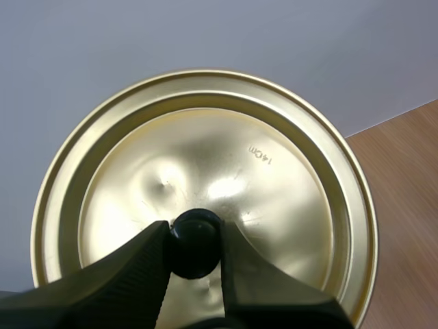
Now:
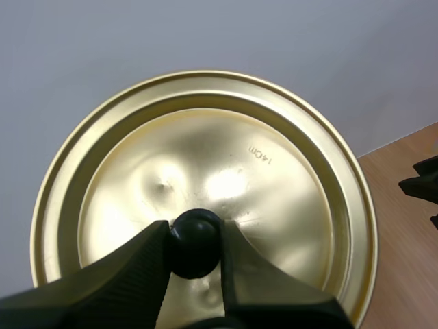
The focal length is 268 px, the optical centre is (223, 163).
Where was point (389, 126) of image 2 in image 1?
[404, 93]
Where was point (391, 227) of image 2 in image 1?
[400, 200]
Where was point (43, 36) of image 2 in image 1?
out of view
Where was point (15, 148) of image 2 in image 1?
out of view
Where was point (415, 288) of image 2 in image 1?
[421, 263]
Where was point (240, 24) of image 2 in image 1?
out of view
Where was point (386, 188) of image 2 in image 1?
[396, 161]
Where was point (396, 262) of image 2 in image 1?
[403, 236]
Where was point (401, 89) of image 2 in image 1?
[425, 48]
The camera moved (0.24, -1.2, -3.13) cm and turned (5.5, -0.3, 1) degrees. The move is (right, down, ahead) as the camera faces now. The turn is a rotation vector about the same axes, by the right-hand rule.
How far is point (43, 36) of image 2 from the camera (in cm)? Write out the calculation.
Match in image 1: out of view, so can't triangulate
Estimated depth ≈ 22.9 cm
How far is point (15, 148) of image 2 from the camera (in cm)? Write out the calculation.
Match in image 1: out of view, so can't triangulate
Estimated depth ≈ 26.8 cm
